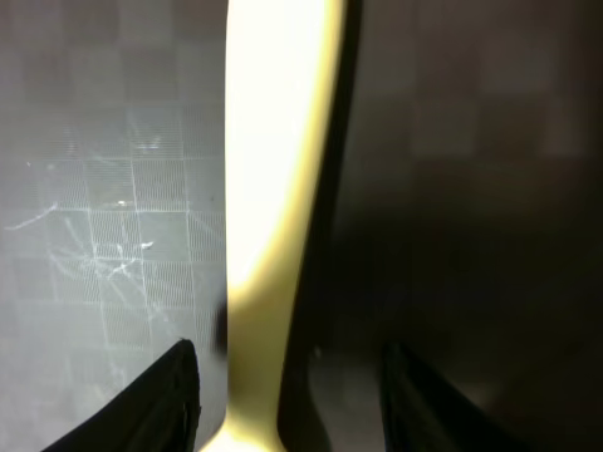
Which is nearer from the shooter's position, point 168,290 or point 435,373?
point 435,373

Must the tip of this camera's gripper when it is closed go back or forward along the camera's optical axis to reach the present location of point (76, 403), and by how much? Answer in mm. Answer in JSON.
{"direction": "forward", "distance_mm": 19}

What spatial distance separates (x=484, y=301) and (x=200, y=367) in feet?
0.24

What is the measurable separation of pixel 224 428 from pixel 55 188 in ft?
0.24

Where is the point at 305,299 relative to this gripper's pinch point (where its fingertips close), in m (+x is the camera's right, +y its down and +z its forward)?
(0.006, -0.017, 0.004)

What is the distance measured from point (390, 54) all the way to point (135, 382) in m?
0.08

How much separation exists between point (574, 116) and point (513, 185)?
0.057ft

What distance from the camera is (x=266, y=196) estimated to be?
8.6 cm

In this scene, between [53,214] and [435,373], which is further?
[53,214]

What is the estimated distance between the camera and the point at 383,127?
0.288 feet

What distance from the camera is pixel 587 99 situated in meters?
0.08

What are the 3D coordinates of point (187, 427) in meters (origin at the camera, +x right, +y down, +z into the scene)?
(-0.024, 0.043, 0.085)

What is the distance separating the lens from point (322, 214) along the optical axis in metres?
0.09

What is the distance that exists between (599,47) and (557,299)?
0.05m

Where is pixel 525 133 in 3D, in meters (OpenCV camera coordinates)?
(0.046, -0.019, 0.086)

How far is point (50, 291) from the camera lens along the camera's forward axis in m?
0.10

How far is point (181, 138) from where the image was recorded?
92 millimetres

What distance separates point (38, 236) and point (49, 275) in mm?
11

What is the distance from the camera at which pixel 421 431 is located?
0.07 metres

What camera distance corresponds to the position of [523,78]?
8.4 cm

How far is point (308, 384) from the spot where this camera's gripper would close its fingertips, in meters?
0.01

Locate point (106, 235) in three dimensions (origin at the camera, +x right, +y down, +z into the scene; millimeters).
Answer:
(-49, 2, 99)

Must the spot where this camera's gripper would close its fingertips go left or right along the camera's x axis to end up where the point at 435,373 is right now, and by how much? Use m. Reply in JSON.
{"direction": "right", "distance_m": 0.030}

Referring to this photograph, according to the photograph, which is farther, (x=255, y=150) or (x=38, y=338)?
(x=38, y=338)

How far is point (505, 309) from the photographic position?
3.78 inches
